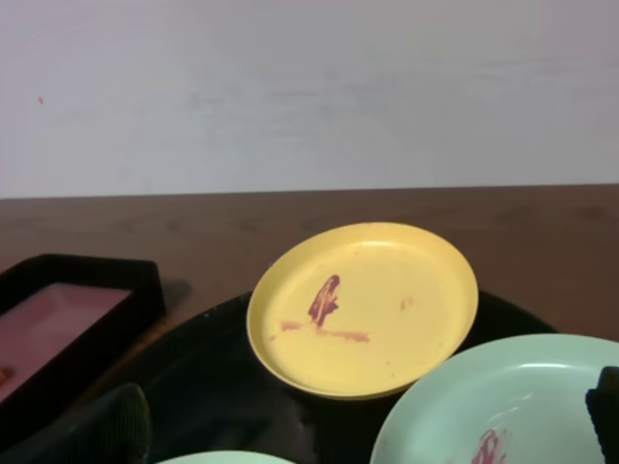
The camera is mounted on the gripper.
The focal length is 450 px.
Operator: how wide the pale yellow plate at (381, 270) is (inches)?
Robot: My estimate is 7.1 in.
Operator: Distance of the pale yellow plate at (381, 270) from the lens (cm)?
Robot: About 40.1 cm.
